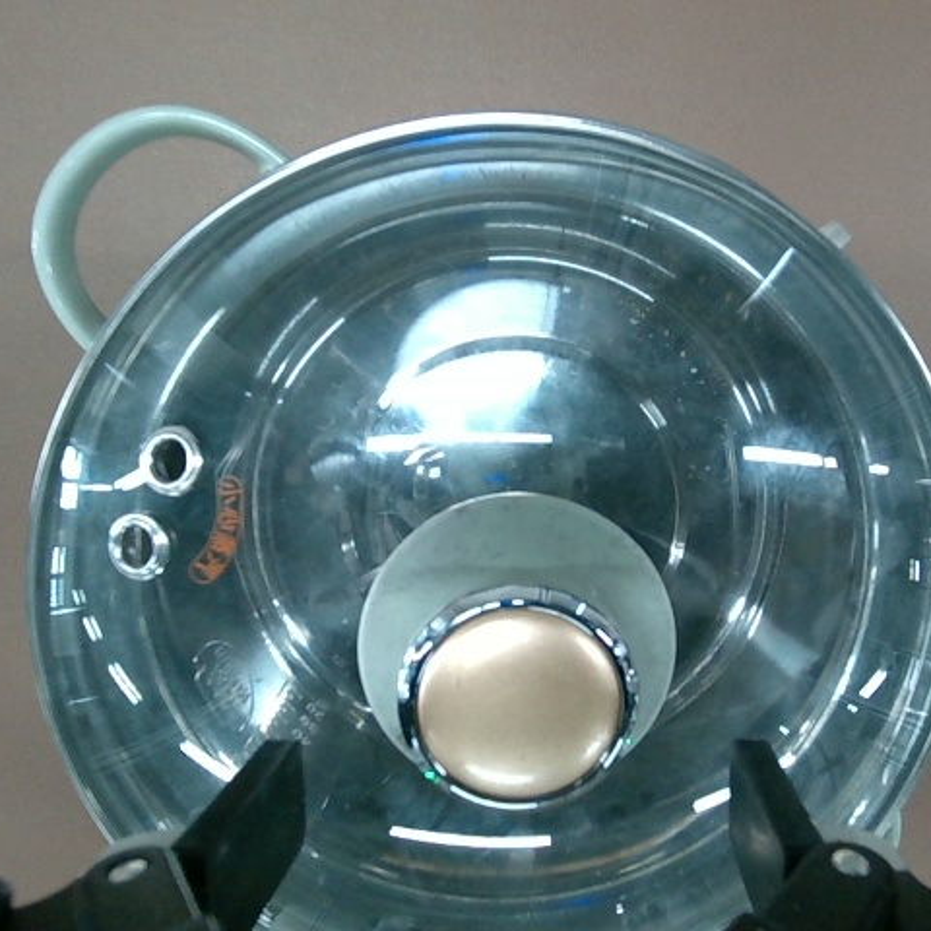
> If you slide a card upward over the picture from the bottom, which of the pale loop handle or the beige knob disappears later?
the pale loop handle
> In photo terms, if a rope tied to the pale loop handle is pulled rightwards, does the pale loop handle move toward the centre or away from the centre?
toward the centre
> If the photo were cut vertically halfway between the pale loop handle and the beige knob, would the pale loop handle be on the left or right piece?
left
